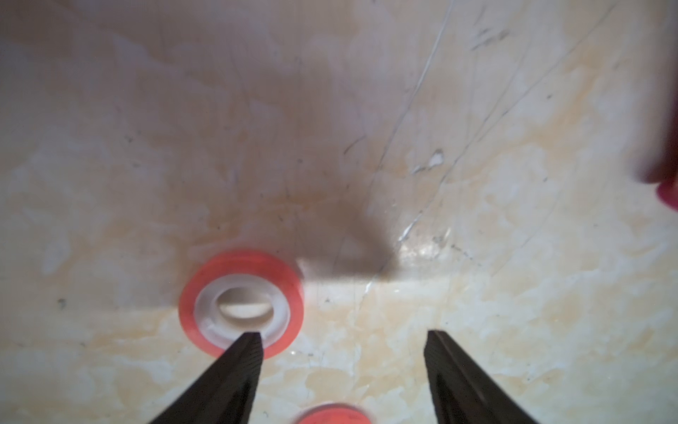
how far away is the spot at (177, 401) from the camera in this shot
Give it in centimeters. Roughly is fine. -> Depth: 6 cm.
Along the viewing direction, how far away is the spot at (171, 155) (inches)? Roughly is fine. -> Roughly 3 in from the viewpoint.
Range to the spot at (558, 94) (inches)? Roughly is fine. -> Depth: 4 in.
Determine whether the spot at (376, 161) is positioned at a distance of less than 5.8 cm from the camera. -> nope
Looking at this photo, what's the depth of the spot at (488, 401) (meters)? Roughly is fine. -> Approximately 0.06 m.
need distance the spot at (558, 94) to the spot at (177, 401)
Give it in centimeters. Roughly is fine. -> Close to 16 cm.
